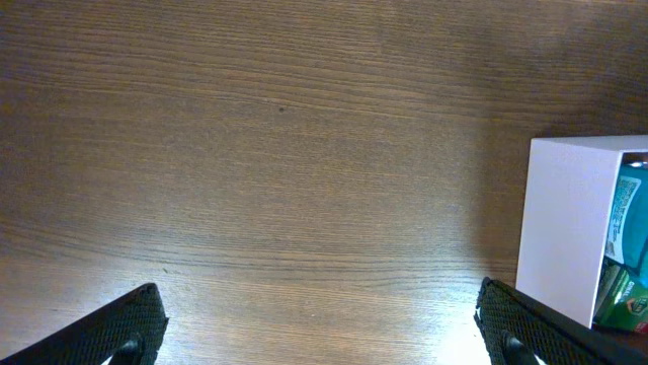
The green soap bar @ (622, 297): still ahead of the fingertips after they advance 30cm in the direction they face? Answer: No.
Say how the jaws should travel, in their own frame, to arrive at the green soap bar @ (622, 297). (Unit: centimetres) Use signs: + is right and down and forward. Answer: (+27.0, +15.1, +15.0)
